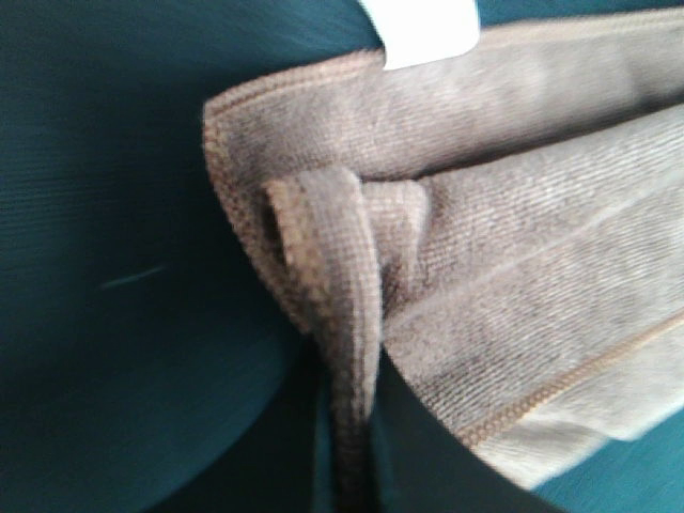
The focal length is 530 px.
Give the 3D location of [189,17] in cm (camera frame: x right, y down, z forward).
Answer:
(-3.5, -5.1, 12.5)

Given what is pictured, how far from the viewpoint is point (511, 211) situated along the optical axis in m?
0.152

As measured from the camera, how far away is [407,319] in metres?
0.144

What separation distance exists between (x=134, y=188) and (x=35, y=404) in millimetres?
55

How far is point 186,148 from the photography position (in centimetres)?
12.9

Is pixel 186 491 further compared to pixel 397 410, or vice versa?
pixel 397 410

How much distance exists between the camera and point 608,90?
18.1cm

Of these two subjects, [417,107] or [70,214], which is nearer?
[70,214]

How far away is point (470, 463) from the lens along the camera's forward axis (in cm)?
7.0

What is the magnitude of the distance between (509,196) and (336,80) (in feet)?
0.193

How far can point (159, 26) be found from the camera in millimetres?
123

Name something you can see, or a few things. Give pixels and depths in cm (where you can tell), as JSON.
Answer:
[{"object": "towel", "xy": [342, 321]}, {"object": "tag", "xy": [422, 27], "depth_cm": 14.6}]

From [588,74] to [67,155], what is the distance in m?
0.159

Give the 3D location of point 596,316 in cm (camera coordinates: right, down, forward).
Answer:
(8.5, 2.8, 17.5)

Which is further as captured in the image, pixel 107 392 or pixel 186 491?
pixel 107 392

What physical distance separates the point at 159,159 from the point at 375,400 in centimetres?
7.8

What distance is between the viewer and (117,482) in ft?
0.437

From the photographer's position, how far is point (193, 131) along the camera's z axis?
129 mm
